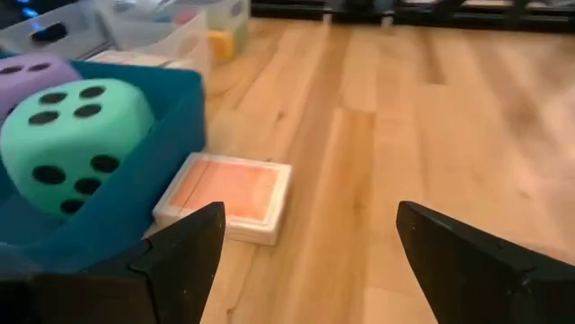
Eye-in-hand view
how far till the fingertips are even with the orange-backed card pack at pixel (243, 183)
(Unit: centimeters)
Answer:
11.3 cm.
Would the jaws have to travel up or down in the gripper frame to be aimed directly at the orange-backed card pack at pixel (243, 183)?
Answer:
Down.
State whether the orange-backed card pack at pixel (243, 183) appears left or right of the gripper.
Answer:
Left.
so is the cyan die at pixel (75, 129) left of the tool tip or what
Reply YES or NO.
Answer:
YES.
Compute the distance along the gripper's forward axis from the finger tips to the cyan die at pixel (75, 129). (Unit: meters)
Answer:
0.076 m.
